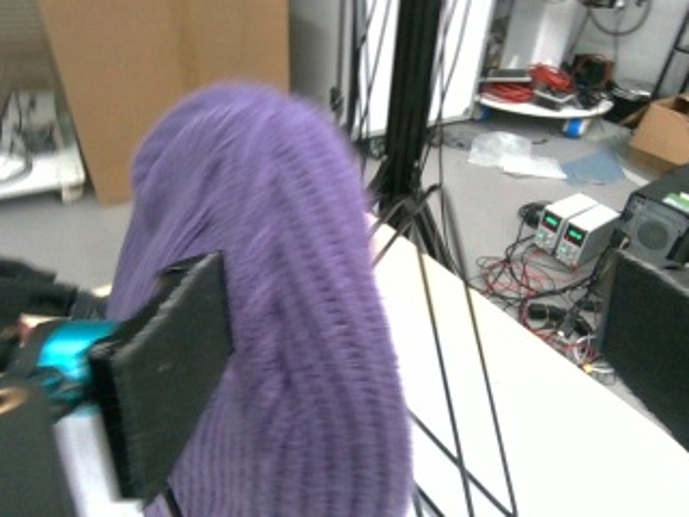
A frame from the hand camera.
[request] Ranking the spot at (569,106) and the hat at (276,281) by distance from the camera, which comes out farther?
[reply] the spot at (569,106)
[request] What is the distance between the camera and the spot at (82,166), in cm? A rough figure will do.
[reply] ~172cm
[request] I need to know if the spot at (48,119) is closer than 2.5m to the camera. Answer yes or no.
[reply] yes
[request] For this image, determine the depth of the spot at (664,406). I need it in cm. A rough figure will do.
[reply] ~8cm
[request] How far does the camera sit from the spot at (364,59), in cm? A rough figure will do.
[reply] ~107cm
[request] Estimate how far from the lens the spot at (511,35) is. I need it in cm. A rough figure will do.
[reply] ~258cm
